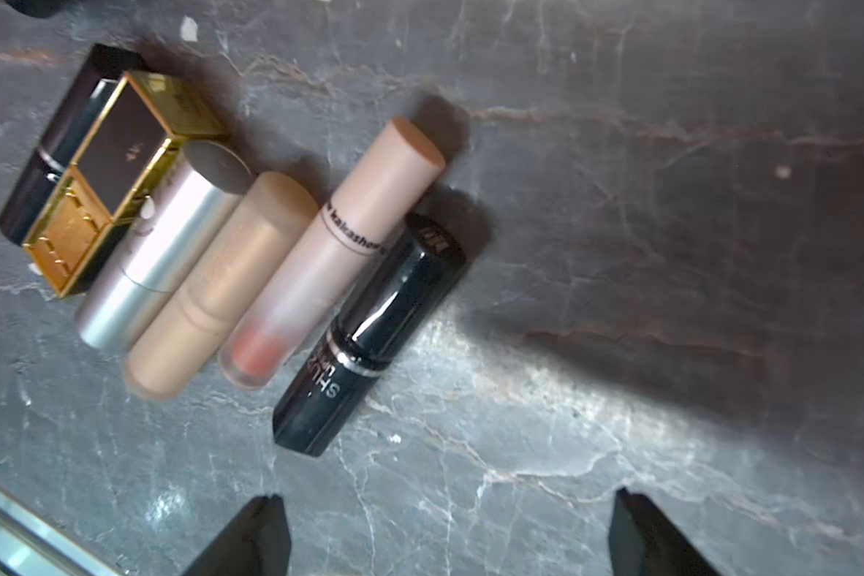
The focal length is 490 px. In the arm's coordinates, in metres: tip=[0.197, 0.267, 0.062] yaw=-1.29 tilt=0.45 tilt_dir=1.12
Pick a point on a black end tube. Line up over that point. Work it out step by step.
Black end tube: at (373, 335)
Where the gripper would land: (507, 402)
Error right in the picture ≈ -0.032 m
Error up in the picture ≈ 0.022 m
Picture right, in the arm's axes = (cos(yaw), sin(yaw)) = (cos(-1.29), sin(-1.29)) = (0.277, -0.961)
Picture up, in the arm's axes = (-sin(yaw), cos(yaw)) = (0.961, 0.277)
Move = error right × picture right + error up × picture up = -0.032 × (0.277, -0.961) + 0.022 × (0.961, 0.277) = (0.012, 0.037) m
New position = tip + move = (0.197, 0.267) + (0.012, 0.037) = (0.209, 0.304) m
Length of the move = √(0.012² + 0.037²) = 0.039 m
Lined up before moving (within 0.02 m)? 0.039 ≥ 0.02, so no
